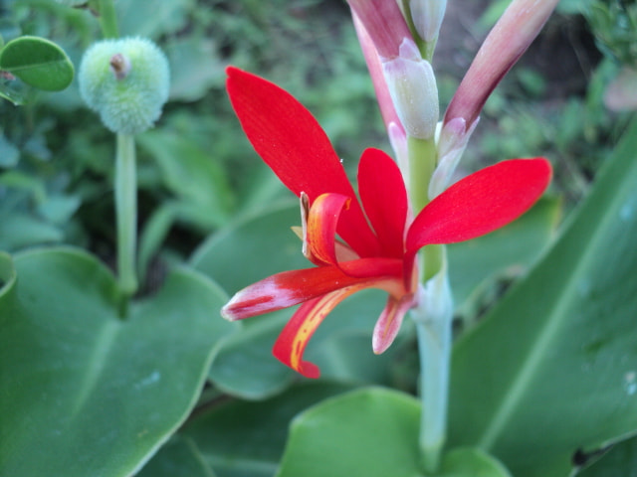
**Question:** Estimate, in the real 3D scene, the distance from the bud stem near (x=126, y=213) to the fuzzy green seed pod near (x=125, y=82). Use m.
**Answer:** It comes to 0.05 meters.

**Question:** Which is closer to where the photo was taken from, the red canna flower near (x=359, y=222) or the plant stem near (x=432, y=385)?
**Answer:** That's the red canna flower.

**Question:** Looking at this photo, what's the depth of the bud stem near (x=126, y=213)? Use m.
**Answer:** Approximately 0.29 meters.

